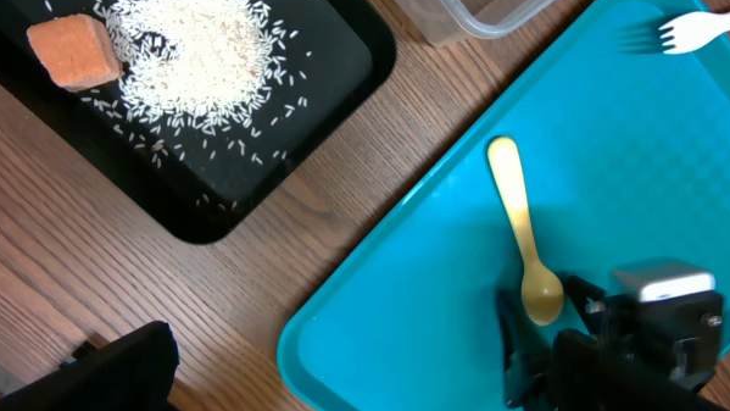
Input: distance from camera to pixel (708, 9)? Give it in inches. A rough figure will do.
Output: Its depth is about 12 inches.
Input: More than 22 inches between the camera and pixel (524, 27)? (Y/N)
Output: N.
Input: Tell me the distance from the viewpoint to pixel (18, 329). Give it in inches. A rough figure will do.
Output: About 11 inches.
Input: How far from the camera would you say pixel (728, 148) is? Give it in inches. A rough figure will do.
Output: Somewhere near 12 inches.
